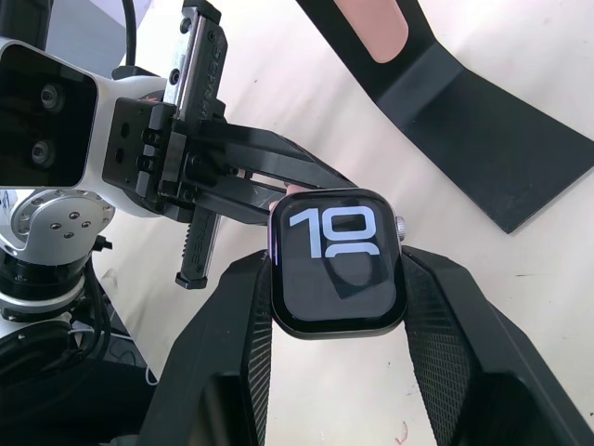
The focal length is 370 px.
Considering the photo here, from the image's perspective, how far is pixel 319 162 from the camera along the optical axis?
129mm

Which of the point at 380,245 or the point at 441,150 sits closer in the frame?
the point at 380,245

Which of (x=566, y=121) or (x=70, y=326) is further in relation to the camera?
(x=70, y=326)

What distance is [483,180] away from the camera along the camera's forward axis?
0.206 m

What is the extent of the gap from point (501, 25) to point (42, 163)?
10.35 inches

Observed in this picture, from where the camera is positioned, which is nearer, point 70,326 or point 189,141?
point 189,141

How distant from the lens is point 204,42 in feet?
0.488

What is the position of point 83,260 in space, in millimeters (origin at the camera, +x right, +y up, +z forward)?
(-163, -27, 275)

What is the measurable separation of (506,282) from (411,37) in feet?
0.512

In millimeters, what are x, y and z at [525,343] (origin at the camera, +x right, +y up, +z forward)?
(39, -20, 62)

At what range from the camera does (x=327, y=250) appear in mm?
99

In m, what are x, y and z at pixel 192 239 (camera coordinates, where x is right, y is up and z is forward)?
(-0.049, -0.007, 0.168)

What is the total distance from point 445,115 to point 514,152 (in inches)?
1.97

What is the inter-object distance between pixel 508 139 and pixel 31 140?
0.226 m

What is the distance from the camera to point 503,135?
207 mm

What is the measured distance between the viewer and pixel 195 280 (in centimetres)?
17.7

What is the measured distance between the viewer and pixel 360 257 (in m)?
0.098

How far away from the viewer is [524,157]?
197mm

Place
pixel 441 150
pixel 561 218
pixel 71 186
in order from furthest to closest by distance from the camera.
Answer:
pixel 441 150
pixel 561 218
pixel 71 186

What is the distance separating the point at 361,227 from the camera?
10.1cm

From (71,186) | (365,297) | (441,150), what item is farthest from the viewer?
(441,150)

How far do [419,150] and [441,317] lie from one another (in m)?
0.188

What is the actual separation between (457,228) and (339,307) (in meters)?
0.144
